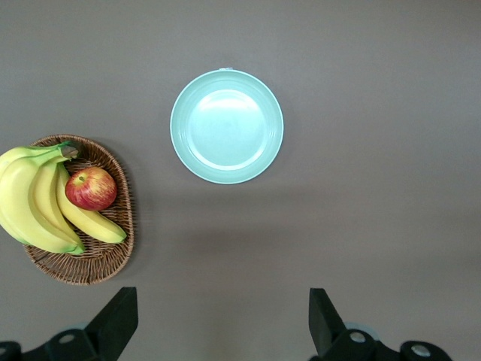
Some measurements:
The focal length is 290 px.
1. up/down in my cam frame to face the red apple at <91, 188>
In my own camera frame, to point at the red apple at <91, 188> I have to go up.
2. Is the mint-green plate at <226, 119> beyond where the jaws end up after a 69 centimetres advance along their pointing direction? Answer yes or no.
No
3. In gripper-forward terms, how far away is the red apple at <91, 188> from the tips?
The forward distance from the fingertips along the gripper's pointing direction to the red apple at <91, 188> is 30.9 centimetres.
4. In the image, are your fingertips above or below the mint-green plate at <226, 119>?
In the image, the fingertips are below the mint-green plate at <226, 119>.
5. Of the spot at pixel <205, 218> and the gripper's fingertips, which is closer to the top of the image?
The spot at pixel <205, 218> is nearer the top of the image than the gripper's fingertips.
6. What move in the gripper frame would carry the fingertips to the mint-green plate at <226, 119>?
Measured from the fingertips in gripper coordinates, the mint-green plate at <226, 119> lies 2.0 centimetres left, 14.5 centimetres up and 37.3 centimetres forward.
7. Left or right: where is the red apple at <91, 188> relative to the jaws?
To reach the red apple at <91, 188>, the hand has to go left.
